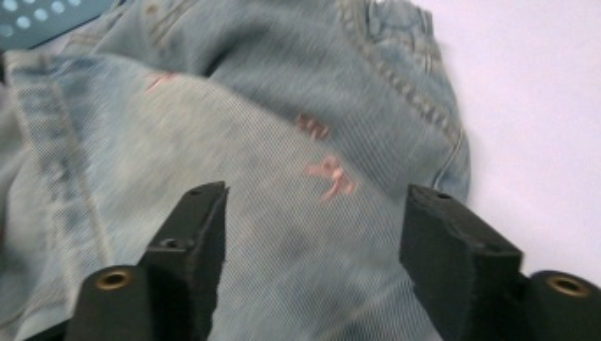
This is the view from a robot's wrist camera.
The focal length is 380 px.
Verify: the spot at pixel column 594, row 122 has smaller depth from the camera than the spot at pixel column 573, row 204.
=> No
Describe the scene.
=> A faded blue denim garment with visible seams and small pink stitched marks lies bunched on a pale surface. Two dark gripper fingers reach in from the bottom of the view. Part of a blue object with holes shows at the top left.
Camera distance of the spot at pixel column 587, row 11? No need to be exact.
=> 0.28 meters
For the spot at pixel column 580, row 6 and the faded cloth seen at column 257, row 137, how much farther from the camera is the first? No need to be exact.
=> 0.12 meters
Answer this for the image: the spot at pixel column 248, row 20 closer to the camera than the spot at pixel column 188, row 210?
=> No
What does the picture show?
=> A gripper's dark fingers are positioned over a faded denim garment lying on a pale surface.
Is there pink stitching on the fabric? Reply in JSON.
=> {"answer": "yes"}
